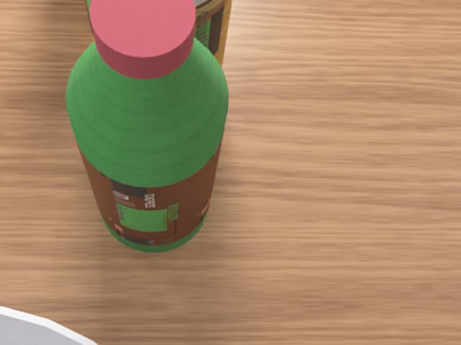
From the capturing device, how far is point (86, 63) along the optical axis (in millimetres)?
222

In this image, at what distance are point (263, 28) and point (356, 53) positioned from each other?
2.24 inches

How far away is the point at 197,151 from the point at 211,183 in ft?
0.205

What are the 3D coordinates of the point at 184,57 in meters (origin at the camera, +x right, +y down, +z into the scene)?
(-0.014, -0.034, 0.200)

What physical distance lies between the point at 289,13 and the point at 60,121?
0.149 meters

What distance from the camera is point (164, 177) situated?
0.241 metres

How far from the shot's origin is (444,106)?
39.2 centimetres

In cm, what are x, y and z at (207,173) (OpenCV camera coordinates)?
(-0.9, 0.0, 26.9)

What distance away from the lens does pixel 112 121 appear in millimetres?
219

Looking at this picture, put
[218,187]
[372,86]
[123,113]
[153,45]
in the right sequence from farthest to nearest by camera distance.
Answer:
[372,86], [218,187], [123,113], [153,45]

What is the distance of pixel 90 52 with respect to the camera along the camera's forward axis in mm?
221

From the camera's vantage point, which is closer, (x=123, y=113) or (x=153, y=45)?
(x=153, y=45)

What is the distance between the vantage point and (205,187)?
285mm

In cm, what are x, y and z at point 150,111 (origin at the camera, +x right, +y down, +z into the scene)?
(-2.5, -1.9, 21.4)

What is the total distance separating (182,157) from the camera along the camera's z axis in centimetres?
23.2

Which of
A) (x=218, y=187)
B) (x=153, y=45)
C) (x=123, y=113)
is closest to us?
(x=153, y=45)

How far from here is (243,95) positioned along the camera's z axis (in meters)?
0.383

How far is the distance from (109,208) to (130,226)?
17mm

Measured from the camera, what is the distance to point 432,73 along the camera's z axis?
398 millimetres

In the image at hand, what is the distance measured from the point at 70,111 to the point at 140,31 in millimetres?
57

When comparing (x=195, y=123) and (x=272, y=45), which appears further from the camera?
(x=272, y=45)

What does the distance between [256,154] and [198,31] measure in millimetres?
106
